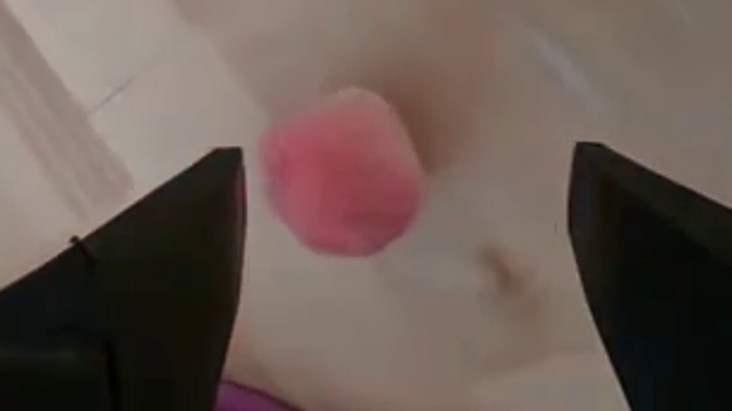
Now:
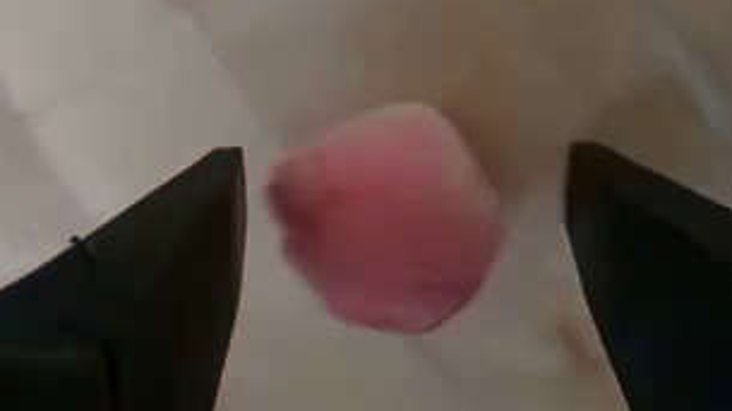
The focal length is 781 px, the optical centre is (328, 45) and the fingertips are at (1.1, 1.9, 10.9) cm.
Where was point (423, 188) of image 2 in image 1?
[367, 149]
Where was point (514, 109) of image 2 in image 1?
[431, 87]
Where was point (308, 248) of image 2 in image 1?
[286, 195]
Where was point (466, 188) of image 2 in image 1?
[398, 148]
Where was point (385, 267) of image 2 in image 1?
[341, 208]
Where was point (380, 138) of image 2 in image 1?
[336, 113]
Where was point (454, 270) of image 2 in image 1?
[392, 209]
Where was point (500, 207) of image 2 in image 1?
[423, 161]
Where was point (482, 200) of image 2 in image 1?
[410, 156]
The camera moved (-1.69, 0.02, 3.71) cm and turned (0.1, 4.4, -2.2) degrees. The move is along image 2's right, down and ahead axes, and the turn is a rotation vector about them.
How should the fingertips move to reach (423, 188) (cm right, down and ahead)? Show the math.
Match in image 1: (367, 149)
Lens distortion: small
Without the rotation = (367, 149) rotated by (-0.1, -4.4, 2.2) degrees = (303, 151)
Shift in x = 303 − 423 = -120 px
Pixels from centre = 303 − 328 = -25 px
Depth = (focal length × move right − pixels from centre × move ahead) / shift = (781 × (-1.69) − (-25) × 3.71) / (-120) = (-1319.89 − (-92.75)) / (-120) = -1227.14 / (-120) = 10.2 cm
Right of the camera = (x − centre x) × depth / focal length = (423 − 328) × 10.2 / 781 = 1.2 cm
Down from the camera = (y − centre y) × depth / focal length = (188 − 45) × 10.2 / 781 = 1.9 cm
Offset = (right, down, depth) − fingertips = (1.2, 1.9, 10.2) − (1.1, 1.9, 10.9) = (0.1, 0.0, -0.7) cm
Is that point where the fingertips would close? yes
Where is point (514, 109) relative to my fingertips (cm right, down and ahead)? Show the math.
Match in image 1: (431, 87)
Lens distortion: small
Without the rotation = (431, 87) rotated by (-0.1, -4.4, 2.2) degrees = (369, 91)
Shift in x = 369 − 514 = -145 px
Pixels from centre = 369 − 328 = 41 px
Depth = (focal length × move right − pixels from centre × move ahead) / shift = (781 × (-1.69) − 41 × 3.71) / (-145) = (-1319.89 − 152.11) / (-145) = -1472 / (-145) = 10.2 cm
Right of the camera = (x − centre x) × depth / focal length = (514 − 328) × 10.2 / 781 = 2.4 cm
Down from the camera = (y − centre y) × depth / focal length = (109 − 45) × 10.2 / 781 = 0.8 cm
Offset = (right, down, depth) − fingertips = (2.4, 0.8, 10.2) − (1.1, 1.9, 10.9) = (1.3, -1.1, -0.7) cm
Is that point where the fingertips would close? maybe
